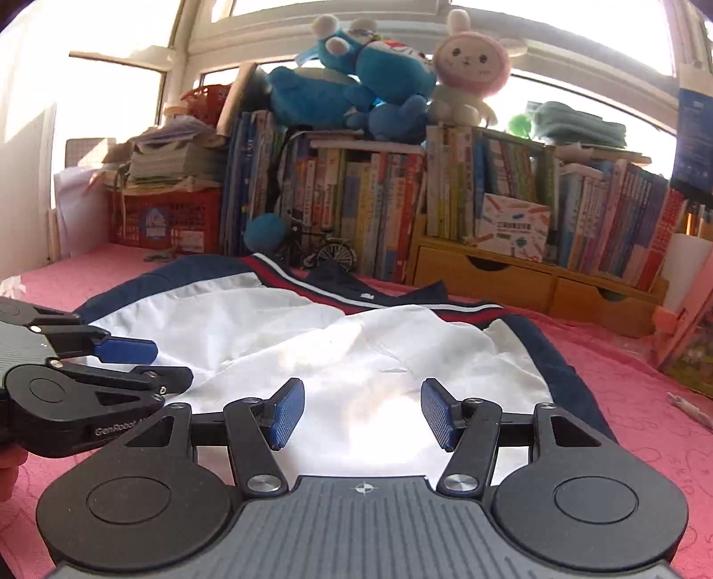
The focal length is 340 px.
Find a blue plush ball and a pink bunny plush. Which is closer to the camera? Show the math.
Blue plush ball: pixel (266, 232), depth ≈ 55.7 cm
Pink bunny plush: pixel (471, 63), depth ≈ 48.4 cm
Compare the depths: 48.4 < 55.7
Answer: pink bunny plush
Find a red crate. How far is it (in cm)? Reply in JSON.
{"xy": [179, 220], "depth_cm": 60.0}
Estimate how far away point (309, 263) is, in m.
0.586
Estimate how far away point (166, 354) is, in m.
0.234
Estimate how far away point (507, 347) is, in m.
0.276
